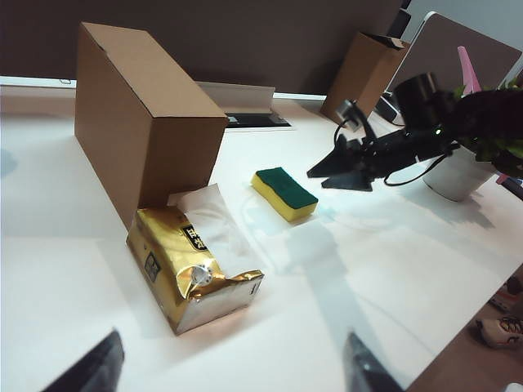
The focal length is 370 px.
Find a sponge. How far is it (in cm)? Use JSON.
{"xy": [285, 193], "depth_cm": 62.0}
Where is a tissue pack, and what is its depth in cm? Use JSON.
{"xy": [192, 265], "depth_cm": 38.0}
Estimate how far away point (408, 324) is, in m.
0.52
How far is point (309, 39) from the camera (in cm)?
94.8
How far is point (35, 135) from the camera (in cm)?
54.5
